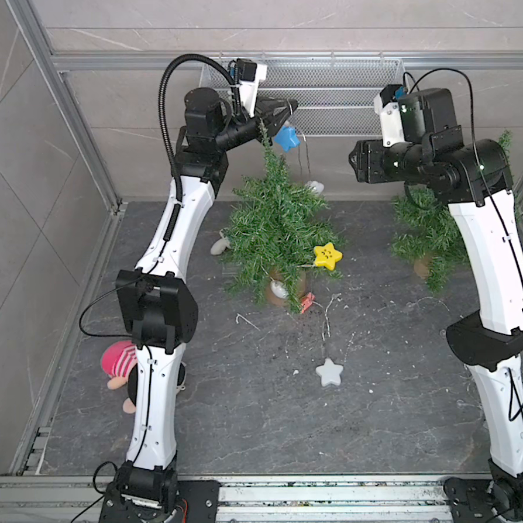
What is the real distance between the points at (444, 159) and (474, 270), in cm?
15.6
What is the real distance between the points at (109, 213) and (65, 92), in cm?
39.0
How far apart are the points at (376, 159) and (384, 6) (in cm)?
40.5
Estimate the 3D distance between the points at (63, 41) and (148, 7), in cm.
21.3
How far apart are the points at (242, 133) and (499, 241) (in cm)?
46.1
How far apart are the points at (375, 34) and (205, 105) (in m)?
0.45
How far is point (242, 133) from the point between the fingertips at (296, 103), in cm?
13.4
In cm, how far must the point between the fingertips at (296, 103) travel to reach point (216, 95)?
18.4
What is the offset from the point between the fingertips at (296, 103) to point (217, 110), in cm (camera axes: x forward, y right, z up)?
-12.3, -12.9, -5.1
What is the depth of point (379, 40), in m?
0.92
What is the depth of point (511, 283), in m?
0.53
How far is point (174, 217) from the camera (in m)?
0.64
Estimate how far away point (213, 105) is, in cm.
68.2
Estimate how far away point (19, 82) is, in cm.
85.7
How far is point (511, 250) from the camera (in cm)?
52.5
